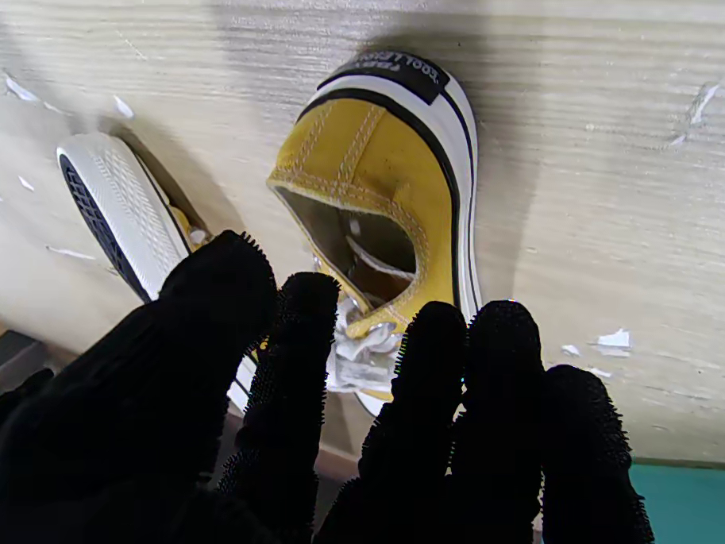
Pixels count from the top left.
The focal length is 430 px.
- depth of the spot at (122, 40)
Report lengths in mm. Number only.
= 201
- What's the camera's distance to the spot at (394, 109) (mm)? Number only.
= 132
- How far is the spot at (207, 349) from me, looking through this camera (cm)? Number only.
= 7.1
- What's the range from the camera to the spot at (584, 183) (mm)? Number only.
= 169
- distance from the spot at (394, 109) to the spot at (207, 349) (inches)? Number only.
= 3.7
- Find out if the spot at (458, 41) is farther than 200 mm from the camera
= No
